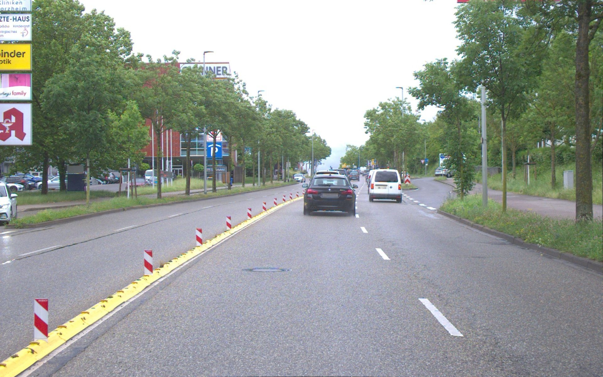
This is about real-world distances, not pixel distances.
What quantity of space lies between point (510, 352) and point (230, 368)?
8.60 ft

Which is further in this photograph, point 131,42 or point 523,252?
point 131,42

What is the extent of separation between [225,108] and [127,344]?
5972 cm

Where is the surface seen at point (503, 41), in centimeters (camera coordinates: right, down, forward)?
(589, -412, 3113)

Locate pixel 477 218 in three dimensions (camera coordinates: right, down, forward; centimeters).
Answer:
(562, 106, 3400)

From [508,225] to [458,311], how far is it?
17.4 m

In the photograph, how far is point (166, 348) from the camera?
30.5 ft

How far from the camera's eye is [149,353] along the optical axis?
351 inches

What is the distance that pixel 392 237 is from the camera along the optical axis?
25.9 metres

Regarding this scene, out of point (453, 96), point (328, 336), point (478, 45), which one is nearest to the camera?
point (328, 336)

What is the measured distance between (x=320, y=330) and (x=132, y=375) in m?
2.73

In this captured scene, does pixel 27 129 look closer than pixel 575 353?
No

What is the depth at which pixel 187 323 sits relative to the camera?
35.6 ft

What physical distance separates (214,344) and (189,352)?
56 cm

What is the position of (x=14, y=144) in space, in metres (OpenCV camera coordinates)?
(-19.20, -2.64, 72.42)

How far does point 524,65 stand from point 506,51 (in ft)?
3.19

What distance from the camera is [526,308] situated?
492 inches

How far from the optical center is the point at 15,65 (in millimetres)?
60279

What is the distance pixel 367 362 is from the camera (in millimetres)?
8772

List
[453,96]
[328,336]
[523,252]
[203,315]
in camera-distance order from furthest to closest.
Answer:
[453,96]
[523,252]
[203,315]
[328,336]

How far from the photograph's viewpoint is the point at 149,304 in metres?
12.1

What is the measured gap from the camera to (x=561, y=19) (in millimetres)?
25951
